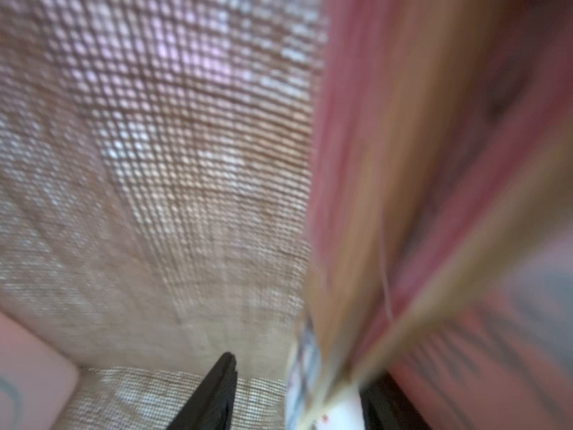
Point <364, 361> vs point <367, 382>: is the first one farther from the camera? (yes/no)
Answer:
Yes.
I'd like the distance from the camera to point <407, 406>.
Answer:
6.4 centimetres.
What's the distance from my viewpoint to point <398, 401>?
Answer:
6.5 centimetres.
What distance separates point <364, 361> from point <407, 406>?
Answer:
7.0 centimetres.
